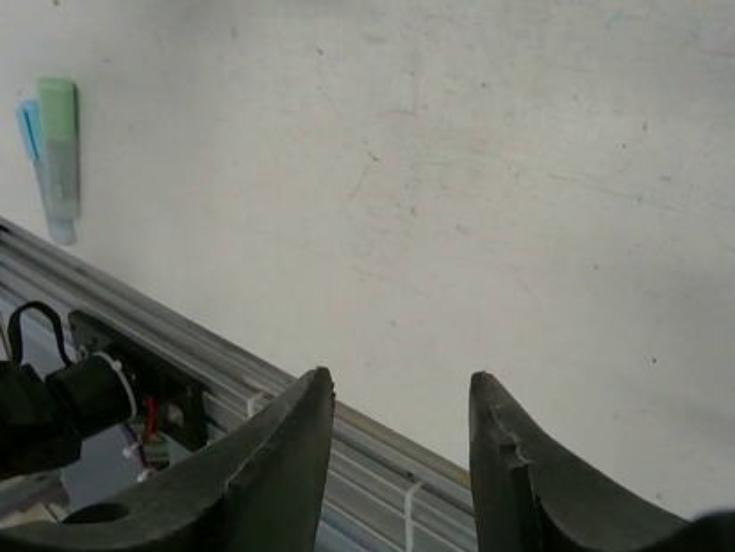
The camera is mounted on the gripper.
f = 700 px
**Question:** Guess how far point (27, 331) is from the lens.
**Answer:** about 79.5 cm

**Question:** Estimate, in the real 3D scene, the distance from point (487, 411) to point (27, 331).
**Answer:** about 78.4 cm

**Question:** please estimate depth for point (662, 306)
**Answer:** about 25.9 cm

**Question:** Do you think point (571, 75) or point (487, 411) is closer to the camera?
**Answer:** point (487, 411)

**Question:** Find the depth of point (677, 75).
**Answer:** about 23.1 cm

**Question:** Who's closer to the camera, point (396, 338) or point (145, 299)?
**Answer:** point (396, 338)

